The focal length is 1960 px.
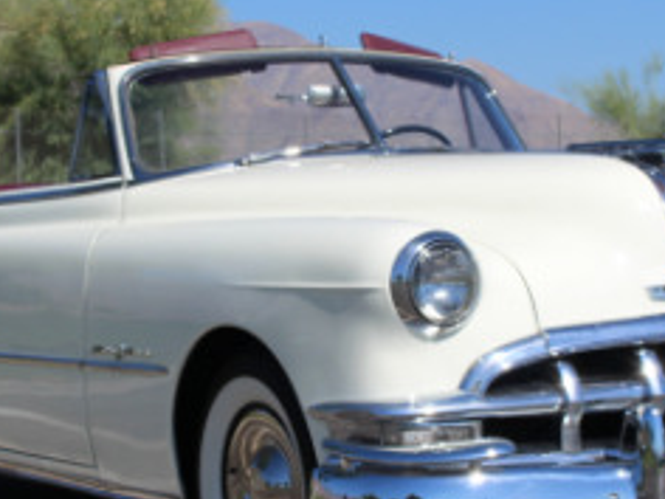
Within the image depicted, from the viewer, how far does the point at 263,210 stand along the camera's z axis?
19.8 feet

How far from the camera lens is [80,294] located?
247 inches

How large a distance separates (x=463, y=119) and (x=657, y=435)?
97.1 inches

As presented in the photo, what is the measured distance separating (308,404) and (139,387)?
2.93ft

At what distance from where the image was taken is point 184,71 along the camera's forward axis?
278 inches

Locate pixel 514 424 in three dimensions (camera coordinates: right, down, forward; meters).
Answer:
(0.48, 0.46, 5.16)

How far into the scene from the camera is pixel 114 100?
686 centimetres

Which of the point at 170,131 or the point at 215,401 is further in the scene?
the point at 170,131

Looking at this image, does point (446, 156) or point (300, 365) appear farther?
point (446, 156)

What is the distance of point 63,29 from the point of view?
46.5m

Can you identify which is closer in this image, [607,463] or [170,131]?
[607,463]

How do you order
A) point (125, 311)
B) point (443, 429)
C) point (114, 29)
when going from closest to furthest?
point (443, 429) → point (125, 311) → point (114, 29)

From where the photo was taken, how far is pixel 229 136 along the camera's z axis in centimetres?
679

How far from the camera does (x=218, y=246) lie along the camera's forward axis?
18.7 feet

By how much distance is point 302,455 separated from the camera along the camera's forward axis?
210 inches

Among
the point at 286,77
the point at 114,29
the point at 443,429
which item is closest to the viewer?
the point at 443,429

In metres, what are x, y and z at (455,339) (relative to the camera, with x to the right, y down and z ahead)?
(0.32, 0.23, 5.07)

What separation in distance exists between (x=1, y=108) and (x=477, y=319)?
4166 centimetres

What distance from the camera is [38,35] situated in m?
46.5

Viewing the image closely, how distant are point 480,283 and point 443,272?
0.11 metres

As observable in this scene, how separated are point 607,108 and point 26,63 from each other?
649 inches

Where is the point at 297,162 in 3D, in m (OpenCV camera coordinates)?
(-0.12, -0.29, 6.45)

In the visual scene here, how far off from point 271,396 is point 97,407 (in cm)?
91
